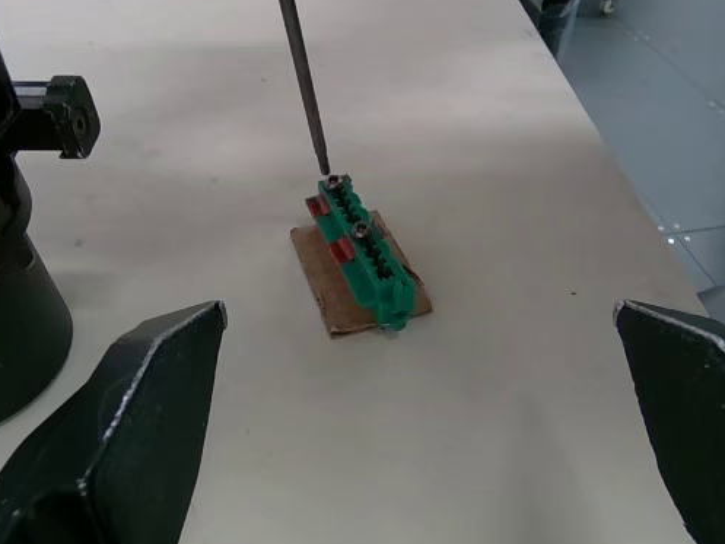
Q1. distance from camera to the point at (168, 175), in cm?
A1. ~18.8 cm

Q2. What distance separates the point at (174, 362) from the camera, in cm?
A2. ~8.0 cm

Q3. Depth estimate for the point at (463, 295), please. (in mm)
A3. ~156 mm

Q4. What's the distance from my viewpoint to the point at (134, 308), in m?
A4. ~0.152 m

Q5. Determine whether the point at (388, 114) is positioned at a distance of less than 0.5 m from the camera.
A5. Yes

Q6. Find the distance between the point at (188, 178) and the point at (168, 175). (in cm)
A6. ~0.7 cm

